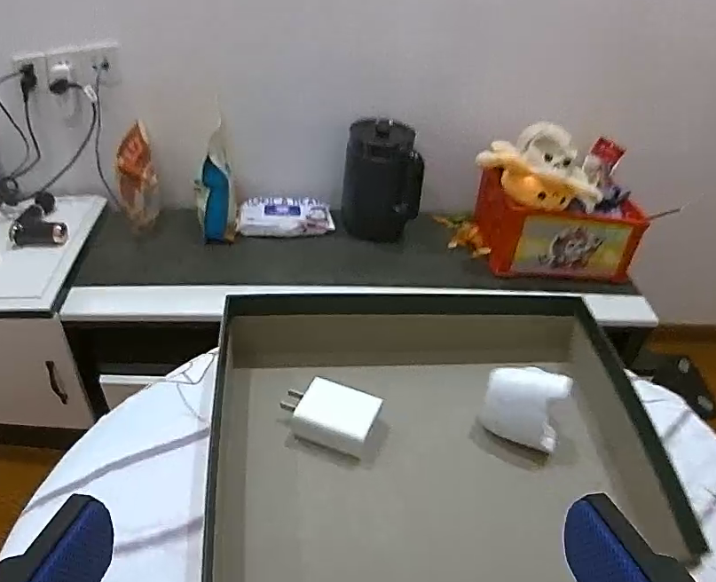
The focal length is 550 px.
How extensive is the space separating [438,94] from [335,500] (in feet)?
3.211

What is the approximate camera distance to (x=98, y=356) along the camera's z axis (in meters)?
0.971

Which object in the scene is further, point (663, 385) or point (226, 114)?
point (663, 385)

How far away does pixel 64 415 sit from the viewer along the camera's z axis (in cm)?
104.4

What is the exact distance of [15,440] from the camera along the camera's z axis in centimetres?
109.5

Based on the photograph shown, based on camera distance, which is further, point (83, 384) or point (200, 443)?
point (83, 384)

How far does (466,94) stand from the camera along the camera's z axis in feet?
3.653

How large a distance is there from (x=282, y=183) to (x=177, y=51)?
1.237ft

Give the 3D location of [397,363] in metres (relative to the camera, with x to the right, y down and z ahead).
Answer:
(0.031, 0.056, 0.424)

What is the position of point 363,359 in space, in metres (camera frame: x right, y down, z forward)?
(0.004, 0.053, 0.423)

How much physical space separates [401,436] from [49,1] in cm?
108.9

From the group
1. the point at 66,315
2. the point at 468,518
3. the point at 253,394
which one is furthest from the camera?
the point at 66,315

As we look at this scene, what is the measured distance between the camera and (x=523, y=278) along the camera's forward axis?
3.591ft

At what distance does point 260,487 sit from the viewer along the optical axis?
32.6 centimetres

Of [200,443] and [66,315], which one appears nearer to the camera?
[200,443]

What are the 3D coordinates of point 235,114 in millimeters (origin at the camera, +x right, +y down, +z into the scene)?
(-253, -377, 1092)

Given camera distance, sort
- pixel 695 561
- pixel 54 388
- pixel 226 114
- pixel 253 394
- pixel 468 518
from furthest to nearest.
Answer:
pixel 226 114, pixel 54 388, pixel 253 394, pixel 468 518, pixel 695 561

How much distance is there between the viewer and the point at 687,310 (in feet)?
5.121

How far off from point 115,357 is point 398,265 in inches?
23.03

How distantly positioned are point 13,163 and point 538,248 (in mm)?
1177

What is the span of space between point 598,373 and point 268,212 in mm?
878

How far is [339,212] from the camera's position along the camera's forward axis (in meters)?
1.229

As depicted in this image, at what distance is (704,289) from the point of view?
59.61 inches
